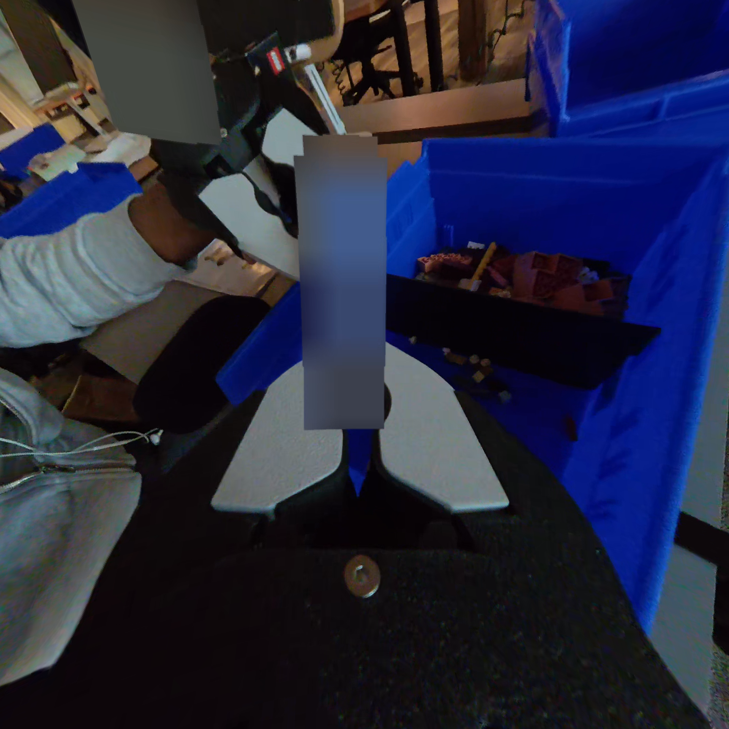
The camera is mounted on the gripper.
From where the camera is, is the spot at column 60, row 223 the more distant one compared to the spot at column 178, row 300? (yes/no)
Yes.
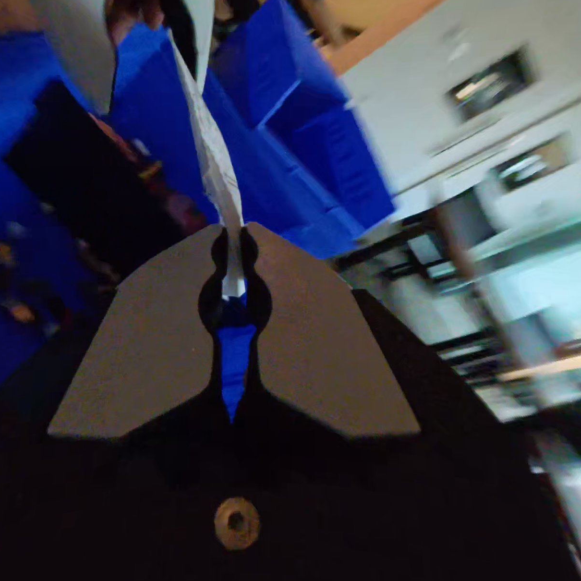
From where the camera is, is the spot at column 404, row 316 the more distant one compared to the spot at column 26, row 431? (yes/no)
Yes.
